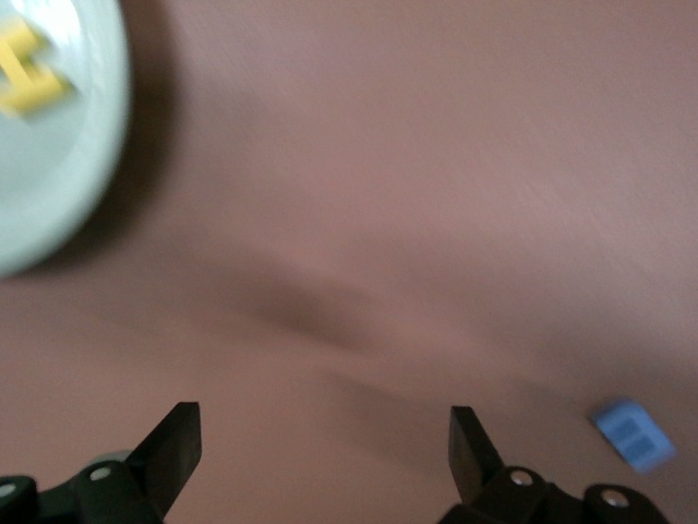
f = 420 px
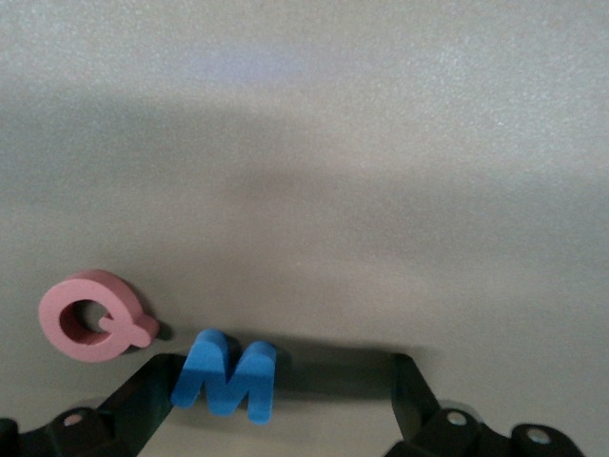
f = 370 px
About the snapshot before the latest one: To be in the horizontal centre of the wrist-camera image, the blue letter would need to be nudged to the left.
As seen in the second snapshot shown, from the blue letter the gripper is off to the right.
